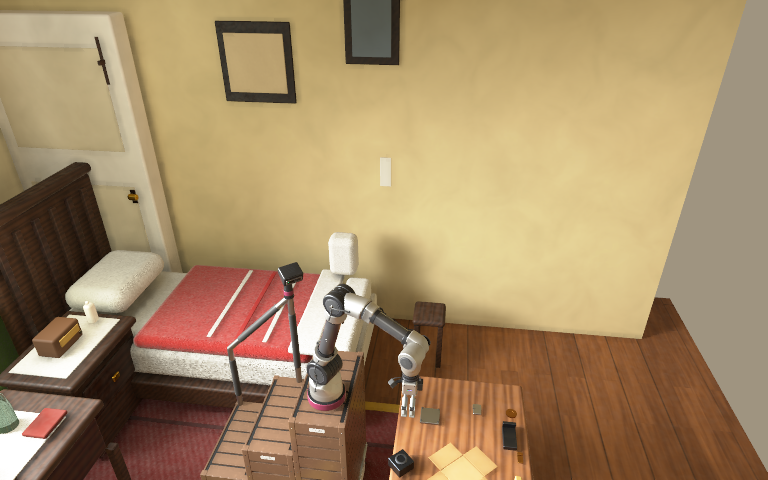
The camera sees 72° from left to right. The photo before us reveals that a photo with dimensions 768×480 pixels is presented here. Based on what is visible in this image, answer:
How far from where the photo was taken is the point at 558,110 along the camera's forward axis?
3383 millimetres

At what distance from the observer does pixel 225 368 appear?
329.3cm

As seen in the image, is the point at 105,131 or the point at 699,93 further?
the point at 105,131

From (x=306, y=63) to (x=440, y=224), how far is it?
146.6 cm

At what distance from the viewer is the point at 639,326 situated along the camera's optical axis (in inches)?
161.81

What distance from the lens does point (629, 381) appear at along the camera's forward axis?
3.768 m

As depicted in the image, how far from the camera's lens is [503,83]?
10.980 ft

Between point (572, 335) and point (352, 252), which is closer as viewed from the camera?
point (352, 252)

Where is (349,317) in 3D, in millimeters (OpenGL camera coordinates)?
(-224, -503, -3421)

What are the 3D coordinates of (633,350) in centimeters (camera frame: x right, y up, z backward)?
(191.9, -85.0, -405.0)

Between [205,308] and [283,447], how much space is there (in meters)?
1.359

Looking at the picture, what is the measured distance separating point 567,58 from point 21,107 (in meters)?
3.670

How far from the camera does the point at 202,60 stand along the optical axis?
353.7 cm

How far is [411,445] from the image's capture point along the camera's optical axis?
2.341 meters

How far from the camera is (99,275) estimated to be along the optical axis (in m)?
3.567

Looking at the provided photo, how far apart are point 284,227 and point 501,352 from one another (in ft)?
6.338

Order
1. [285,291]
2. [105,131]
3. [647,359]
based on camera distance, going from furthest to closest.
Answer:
1. [647,359]
2. [105,131]
3. [285,291]

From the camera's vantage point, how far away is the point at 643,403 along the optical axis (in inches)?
141.32

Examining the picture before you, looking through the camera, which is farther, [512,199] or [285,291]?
[512,199]

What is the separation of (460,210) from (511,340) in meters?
1.151

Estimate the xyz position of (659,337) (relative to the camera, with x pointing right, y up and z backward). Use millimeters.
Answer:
(2187, -774, -4181)

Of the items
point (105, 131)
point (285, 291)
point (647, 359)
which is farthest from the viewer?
point (647, 359)

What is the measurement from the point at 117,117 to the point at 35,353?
1611 mm
